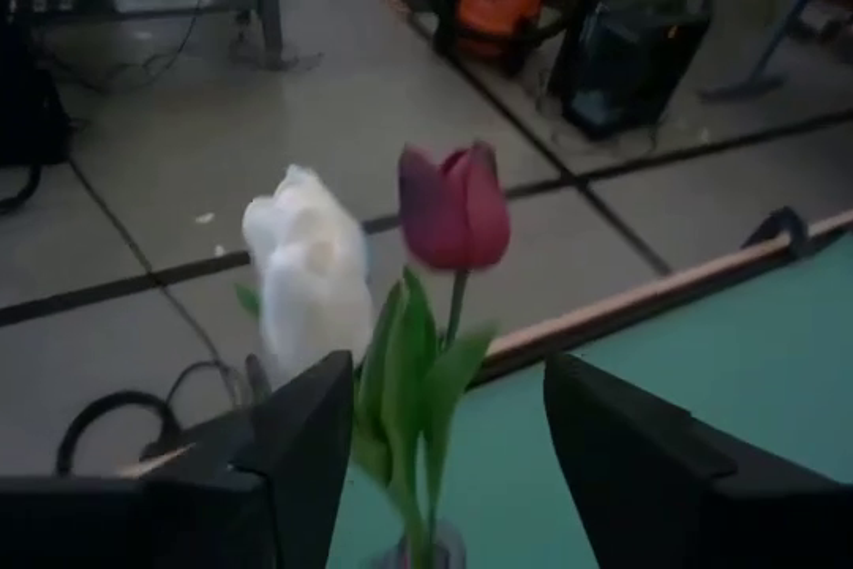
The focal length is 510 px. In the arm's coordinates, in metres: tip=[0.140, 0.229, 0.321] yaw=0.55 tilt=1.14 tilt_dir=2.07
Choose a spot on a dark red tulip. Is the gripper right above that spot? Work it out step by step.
Dark red tulip: at (454, 206)
Spot straight below the gripper: below the image
Error right in the image ≈ 0.006 m
Error up in the image ≈ 0.074 m
Image right, in the arm's axes = (cos(yaw), sin(yaw)) = (cos(0.55), sin(0.55)) = (0.853, 0.523)
Image up, in the arm's axes = (-sin(yaw), cos(yaw)) = (-0.523, 0.853)
Move = error right × image right + error up × image up = 0.006 × (0.853, 0.523) + 0.074 × (-0.523, 0.853) = (-0.034, 0.066) m
Target = tip + move = (0.140, 0.229) + (-0.034, 0.066) = (0.106, 0.295) m
Distance to move = √((-0.034)² + 0.066²) = 0.074 m
Lined up (within 0.02 m)? 0.074 ≥ 0.02, so no
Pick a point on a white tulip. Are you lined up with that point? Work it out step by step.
White tulip: at (307, 271)
Spot straight below the gripper: below the image
Error right in the image ≈ -0.035 m
Error up in the image ≈ 0.032 m
Image right, in the arm's axes = (cos(yaw), sin(yaw)) = (cos(0.55), sin(0.55)) = (0.853, 0.523)
Image up, in the arm's axes = (-sin(yaw), cos(yaw)) = (-0.523, 0.853)
Move = error right × image right + error up × image up = -0.035 × (0.853, 0.523) + 0.032 × (-0.523, 0.853) = (-0.047, 0.009) m
Target = tip + move = (0.140, 0.229) + (-0.047, 0.009) = (0.093, 0.238) m
Distance to move = √((-0.047)² + 0.009²) = 0.048 m
Lined up (within 0.02 m)? 0.048 ≥ 0.02, so no
